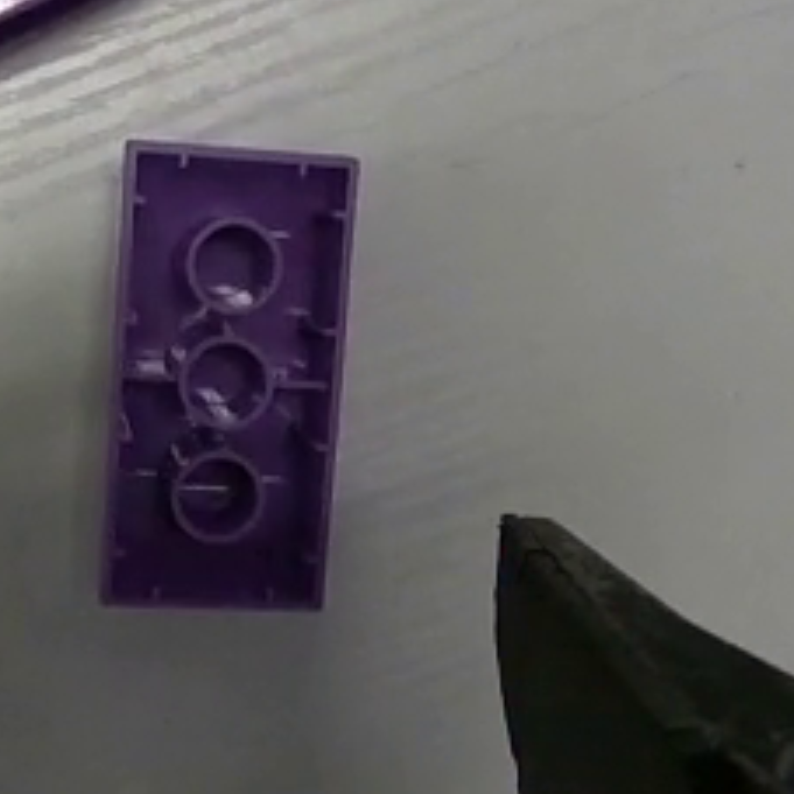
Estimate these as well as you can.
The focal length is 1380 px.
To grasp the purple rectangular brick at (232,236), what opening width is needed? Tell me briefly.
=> 3.0cm
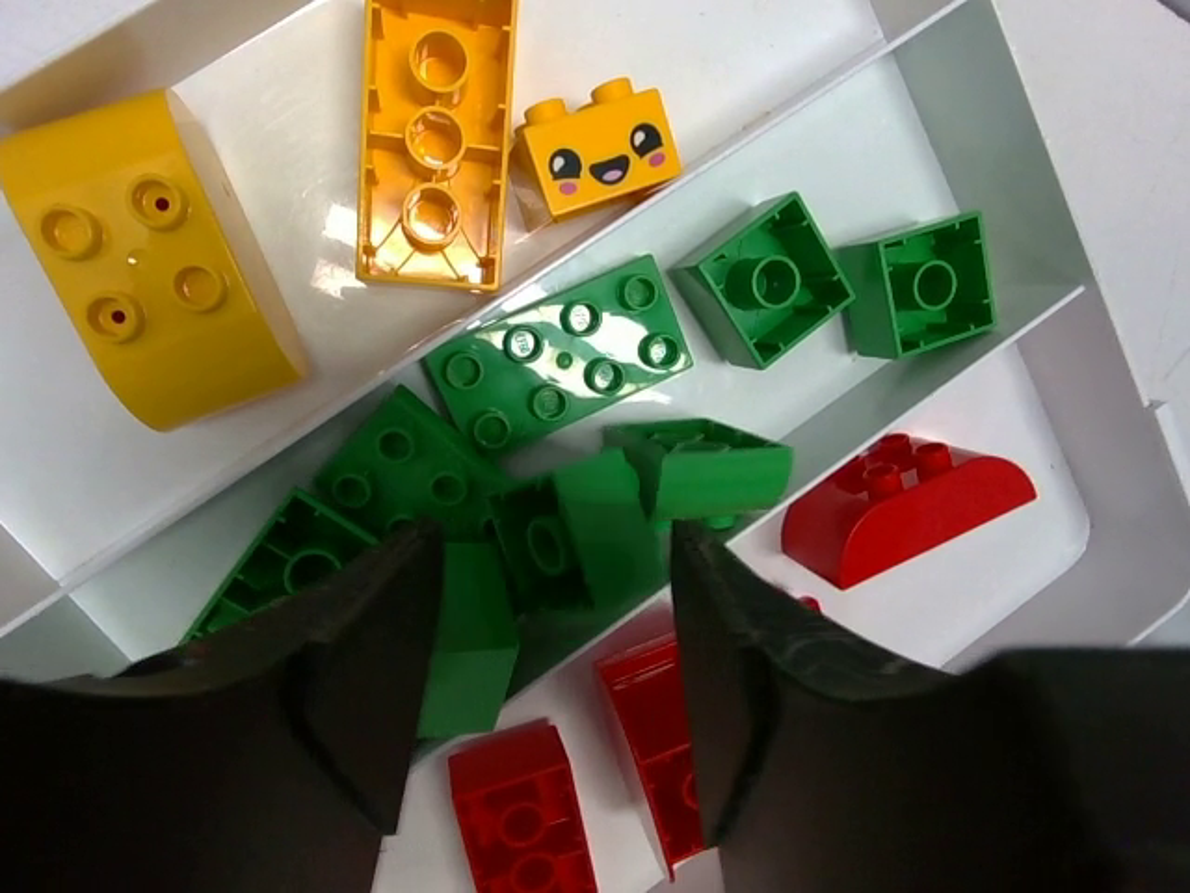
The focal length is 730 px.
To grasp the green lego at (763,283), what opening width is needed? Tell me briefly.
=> 3.6cm
